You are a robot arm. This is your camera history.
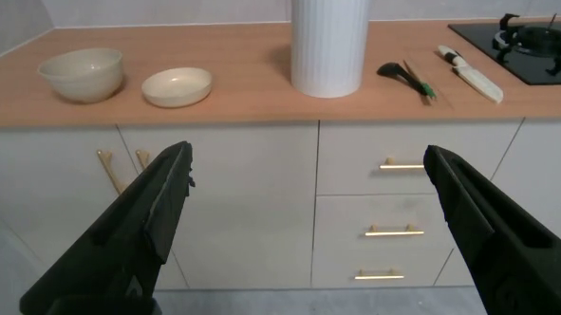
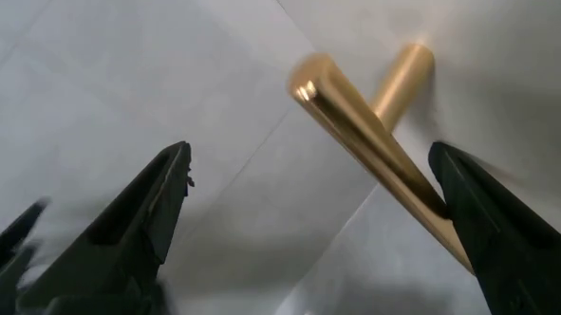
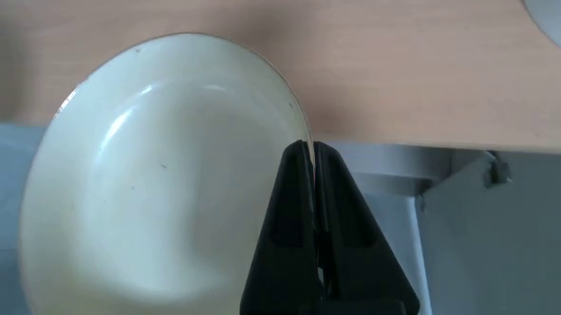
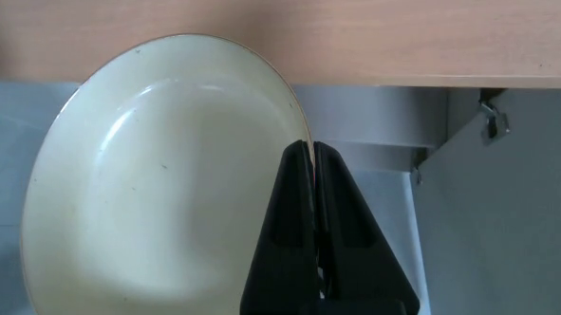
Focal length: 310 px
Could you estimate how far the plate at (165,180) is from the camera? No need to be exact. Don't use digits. nineteen centimetres
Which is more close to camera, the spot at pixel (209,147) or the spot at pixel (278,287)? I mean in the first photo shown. the spot at pixel (209,147)
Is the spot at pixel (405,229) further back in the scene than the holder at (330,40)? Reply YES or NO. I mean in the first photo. YES
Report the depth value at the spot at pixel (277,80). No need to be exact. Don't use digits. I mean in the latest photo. sixteen centimetres
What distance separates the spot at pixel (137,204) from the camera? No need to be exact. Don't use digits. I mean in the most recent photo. nineteen centimetres
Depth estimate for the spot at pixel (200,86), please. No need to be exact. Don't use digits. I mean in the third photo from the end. fifty-one centimetres
